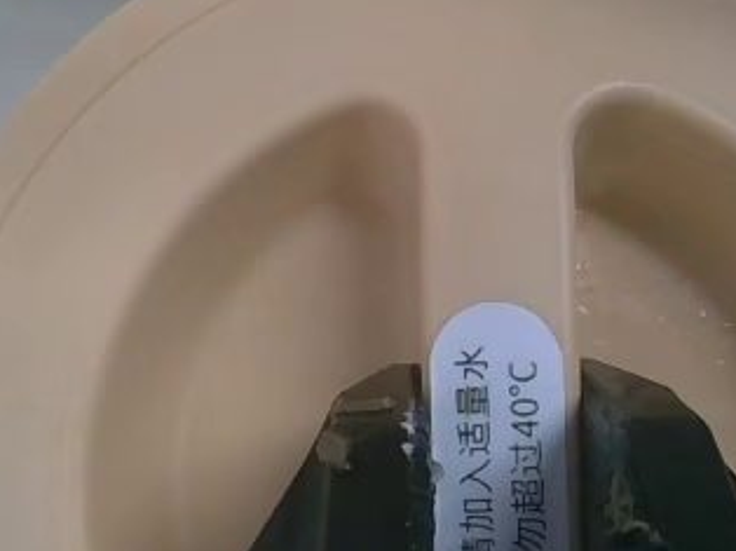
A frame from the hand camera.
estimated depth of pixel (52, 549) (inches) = 3.6
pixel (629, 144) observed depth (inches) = 4.2
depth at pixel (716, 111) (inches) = 4.0
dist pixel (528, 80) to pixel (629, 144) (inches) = 0.6
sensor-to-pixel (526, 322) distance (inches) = 3.7
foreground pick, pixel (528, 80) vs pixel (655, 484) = pixel (655, 484)
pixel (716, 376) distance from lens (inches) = 4.3
